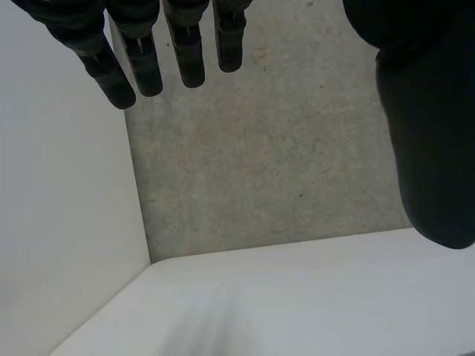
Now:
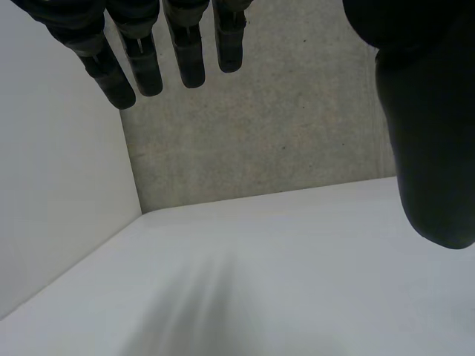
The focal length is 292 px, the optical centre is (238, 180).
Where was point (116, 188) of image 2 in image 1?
[124, 238]
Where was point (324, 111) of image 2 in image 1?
[343, 157]
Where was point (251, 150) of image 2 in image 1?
[266, 198]
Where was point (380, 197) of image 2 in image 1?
[411, 255]
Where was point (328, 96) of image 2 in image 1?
[347, 142]
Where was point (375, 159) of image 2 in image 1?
[400, 207]
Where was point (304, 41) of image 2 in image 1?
[321, 87]
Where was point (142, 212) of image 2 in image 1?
[151, 261]
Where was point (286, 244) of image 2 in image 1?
[311, 317]
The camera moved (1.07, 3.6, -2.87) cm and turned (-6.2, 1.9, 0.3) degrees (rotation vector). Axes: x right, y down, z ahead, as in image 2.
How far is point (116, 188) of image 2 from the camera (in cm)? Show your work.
Match in image 1: (124, 238)
Lens distortion: small
Without the rotation = (124, 238) rotated by (6.2, -1.9, -0.3) degrees = (115, 207)
Disparity in y = 207 − 188 = 19 px
Pixels from centre = 207 − 180 = 27 px
Depth = (focal length × move down − pixels from centre × move ahead) / disparity = (292 × 3.6 − 27 × (-2.87)) / 19 = (1051.2 − (-77.49)) / 19 = 1128.69 / 19 = 59.4 cm
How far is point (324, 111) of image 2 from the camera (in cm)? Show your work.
Match in image 1: (343, 157)
Lens distortion: small
Without the rotation = (343, 157) rotated by (6.2, -1.9, -0.3) degrees = (333, 125)
Disparity in y = 125 − 111 = 14 px
Pixels from centre = 125 − 180 = -55 px
Depth = (focal length × move down − pixels from centre × move ahead) / disparity = (292 × 3.6 − (-55) × (-2.87)) / 14 = (1051.2 − 157.85) / 14 = 893.35 / 14 = 63.8 cm
